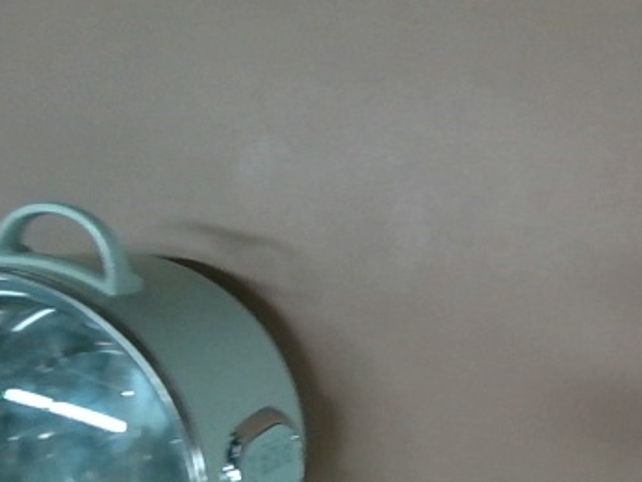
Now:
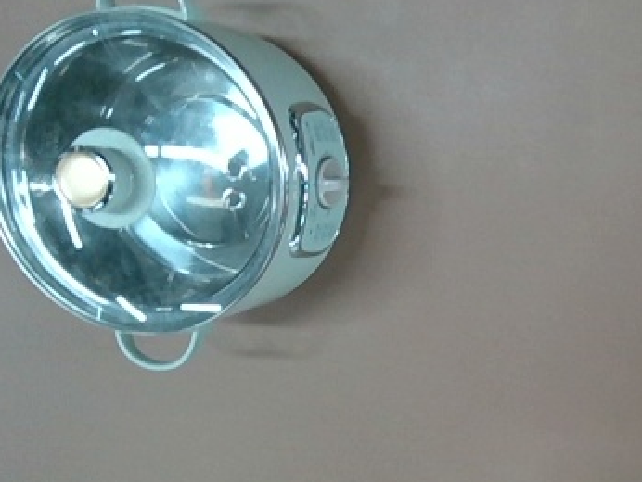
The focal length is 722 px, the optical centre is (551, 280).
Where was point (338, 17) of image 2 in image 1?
[329, 270]
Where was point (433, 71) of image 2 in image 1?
[439, 361]
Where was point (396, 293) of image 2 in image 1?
out of view
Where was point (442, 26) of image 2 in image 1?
[461, 309]
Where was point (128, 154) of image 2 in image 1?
out of view
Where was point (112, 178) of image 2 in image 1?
out of view
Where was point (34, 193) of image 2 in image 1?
out of view
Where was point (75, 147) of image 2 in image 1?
out of view
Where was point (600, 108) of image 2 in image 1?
out of view
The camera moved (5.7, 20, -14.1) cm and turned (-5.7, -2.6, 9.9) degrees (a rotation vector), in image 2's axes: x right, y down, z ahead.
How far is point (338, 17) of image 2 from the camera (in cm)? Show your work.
In image 1: (329, 270)
Lens distortion: small
With the camera's turn undone = (329, 270) rotated by (5.7, 2.6, -9.9) degrees = (359, 234)
Disparity in y = 234 − 17 = 217 px
Pixels from centre = 234 − 280 = -46 px
Depth = (focal length × move down − pixels from centre × move ahead) / disparity = (722 × 20 − (-46) × (-14.1)) / 217 = (14440 − 648.6) / 217 = 13791.4 / 217 = 63.6 cm
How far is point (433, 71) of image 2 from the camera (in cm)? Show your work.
In image 1: (439, 361)
Lens distortion: small
With the camera's turn undone = (439, 361) rotated by (5.7, 2.6, -9.9) degrees = (482, 304)
Disparity in y = 304 − 71 = 233 px
Pixels from centre = 304 − 280 = 24 px
Depth = (focal length × move down − pixels from centre × move ahead) / disparity = (722 × 20 − 24 × (-14.1)) / 233 = (14440 − (-338.4)) / 233 = 14778.4 / 233 = 63.4 cm
